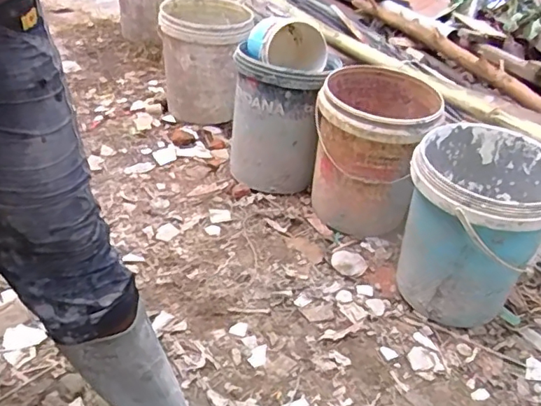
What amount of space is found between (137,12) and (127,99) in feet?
1.490

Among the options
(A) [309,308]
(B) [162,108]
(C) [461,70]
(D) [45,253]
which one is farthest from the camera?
(C) [461,70]

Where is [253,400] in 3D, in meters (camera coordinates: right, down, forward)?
(-0.031, 0.373, 1.016)

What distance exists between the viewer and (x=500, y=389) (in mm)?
1085

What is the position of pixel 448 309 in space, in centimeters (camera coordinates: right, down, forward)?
(39.7, 23.7, 117.7)

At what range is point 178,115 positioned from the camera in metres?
1.881

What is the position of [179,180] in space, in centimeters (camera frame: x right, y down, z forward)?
(-27.0, -6.6, 160.8)

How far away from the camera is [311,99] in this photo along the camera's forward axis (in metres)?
1.394

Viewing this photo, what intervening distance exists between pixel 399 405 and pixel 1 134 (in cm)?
84.6

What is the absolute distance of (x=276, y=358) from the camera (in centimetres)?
110.4

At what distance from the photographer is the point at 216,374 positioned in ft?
3.495

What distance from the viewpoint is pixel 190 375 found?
3.465ft

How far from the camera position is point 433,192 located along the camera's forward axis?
104.5cm

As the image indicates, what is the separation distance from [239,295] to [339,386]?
12.59 inches

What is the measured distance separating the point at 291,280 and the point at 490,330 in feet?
1.559

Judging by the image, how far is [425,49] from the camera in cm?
231.3

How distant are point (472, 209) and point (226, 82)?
3.592ft

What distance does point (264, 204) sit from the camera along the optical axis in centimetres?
151.5

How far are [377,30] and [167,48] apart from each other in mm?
1150

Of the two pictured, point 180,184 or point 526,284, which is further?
point 180,184

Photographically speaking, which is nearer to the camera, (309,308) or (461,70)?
(309,308)

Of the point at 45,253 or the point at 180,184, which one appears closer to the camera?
the point at 45,253

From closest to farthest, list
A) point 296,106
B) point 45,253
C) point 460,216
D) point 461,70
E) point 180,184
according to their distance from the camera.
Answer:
point 45,253 → point 460,216 → point 296,106 → point 180,184 → point 461,70
